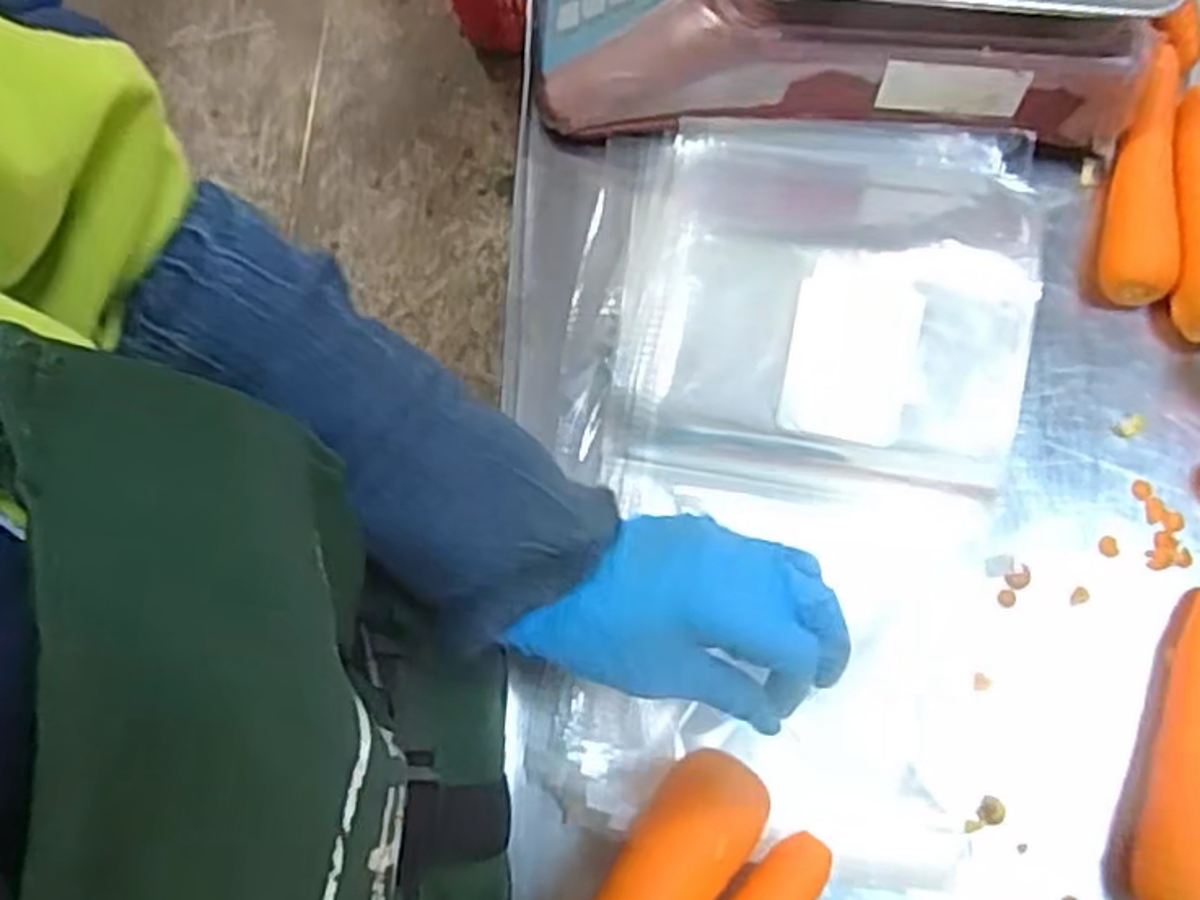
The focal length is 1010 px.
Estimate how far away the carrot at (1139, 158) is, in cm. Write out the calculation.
Endpoints: (1157, 41), (1154, 305)
True span ≈ 15.0 cm
Span in the image = √((1157 - 1154)² + (305 - 41)²) = 264 px
Distance = focal length · true span / span in the image = 1010 · 15.0 / 264 = 57.4 cm
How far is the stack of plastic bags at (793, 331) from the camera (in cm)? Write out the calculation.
Endpoints: (599, 304), (1040, 304)
True span ≈ 23.9 cm
Span in the image = 1040 - 599 = 441 px
Distance = focal length · true span / span in the image = 1010 · 23.9 / 441 = 54.7 cm
